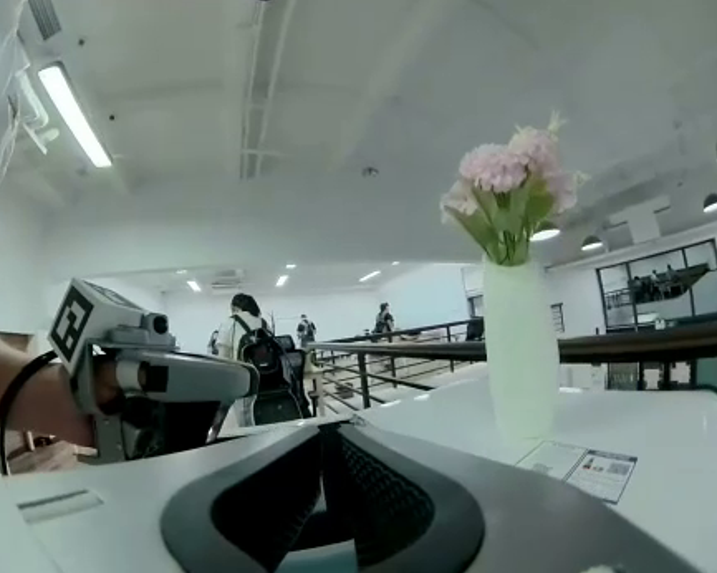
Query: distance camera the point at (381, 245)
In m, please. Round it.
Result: 3.85 m
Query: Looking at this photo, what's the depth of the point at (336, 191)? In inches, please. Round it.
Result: 142 in
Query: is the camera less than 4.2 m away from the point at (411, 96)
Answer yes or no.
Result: yes
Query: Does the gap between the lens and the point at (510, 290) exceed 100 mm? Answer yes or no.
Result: yes
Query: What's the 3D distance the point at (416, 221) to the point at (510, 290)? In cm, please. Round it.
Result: 406 cm
